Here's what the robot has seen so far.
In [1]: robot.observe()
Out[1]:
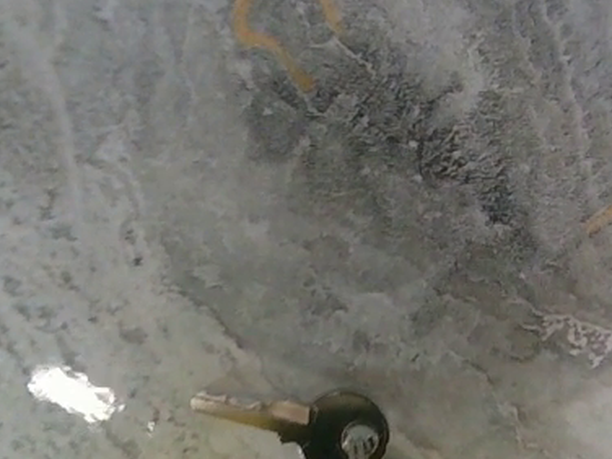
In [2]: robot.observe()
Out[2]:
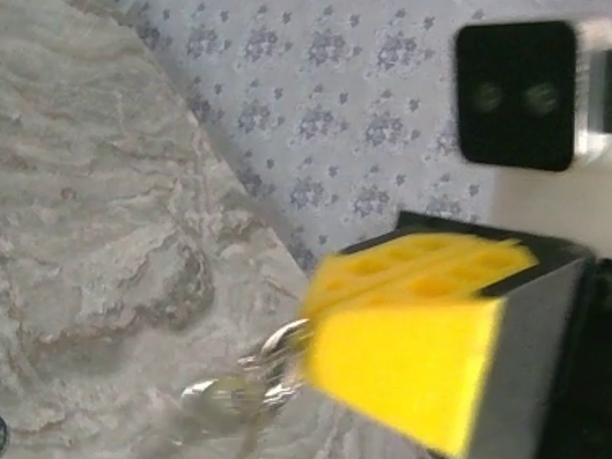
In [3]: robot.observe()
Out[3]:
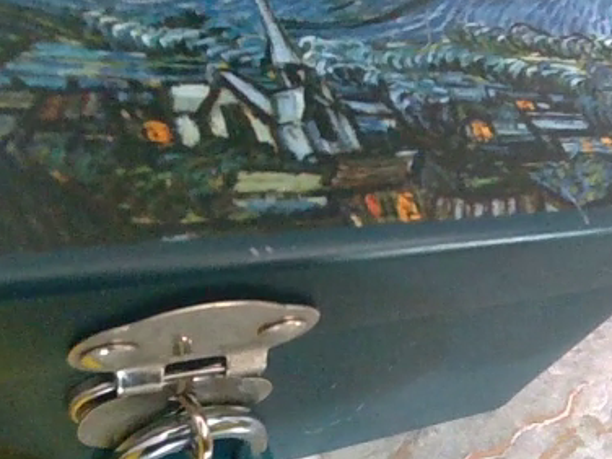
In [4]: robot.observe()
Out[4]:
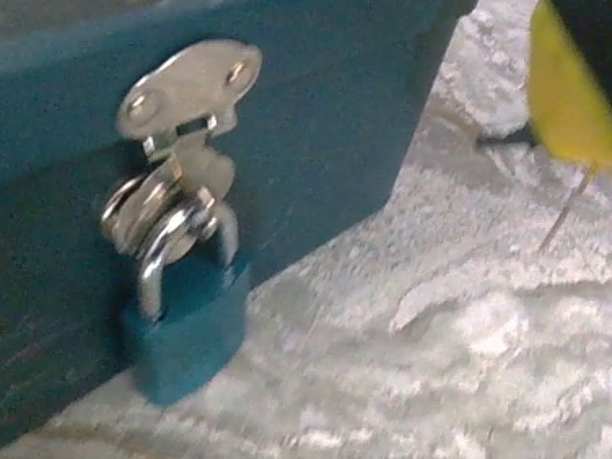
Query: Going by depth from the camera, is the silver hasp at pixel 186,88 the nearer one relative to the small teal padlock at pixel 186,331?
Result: yes
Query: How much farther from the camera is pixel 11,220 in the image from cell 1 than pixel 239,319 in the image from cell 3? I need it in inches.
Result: 1.3 inches
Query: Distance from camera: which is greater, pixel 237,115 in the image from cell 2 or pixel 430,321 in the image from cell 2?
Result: pixel 237,115 in the image from cell 2
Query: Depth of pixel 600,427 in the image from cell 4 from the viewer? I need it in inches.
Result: 5.4 inches
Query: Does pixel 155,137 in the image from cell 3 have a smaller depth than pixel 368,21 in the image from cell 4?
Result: yes
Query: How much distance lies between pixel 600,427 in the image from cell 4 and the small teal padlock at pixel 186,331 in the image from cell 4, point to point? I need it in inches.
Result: 3.8 inches
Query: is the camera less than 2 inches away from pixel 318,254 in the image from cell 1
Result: no
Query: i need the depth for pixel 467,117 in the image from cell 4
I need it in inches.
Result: 8.7 inches
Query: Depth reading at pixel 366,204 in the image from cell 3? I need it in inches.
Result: 2.5 inches
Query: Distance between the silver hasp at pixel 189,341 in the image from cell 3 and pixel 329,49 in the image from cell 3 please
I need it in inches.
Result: 1.5 inches
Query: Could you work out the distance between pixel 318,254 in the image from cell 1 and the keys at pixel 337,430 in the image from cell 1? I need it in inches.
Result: 1.1 inches
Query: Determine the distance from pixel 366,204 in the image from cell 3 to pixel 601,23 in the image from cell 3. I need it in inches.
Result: 2.3 inches
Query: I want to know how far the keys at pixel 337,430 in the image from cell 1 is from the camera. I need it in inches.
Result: 3.8 inches
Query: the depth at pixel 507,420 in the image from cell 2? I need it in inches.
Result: 5.5 inches
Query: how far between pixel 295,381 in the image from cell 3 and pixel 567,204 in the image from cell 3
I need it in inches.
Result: 1.7 inches
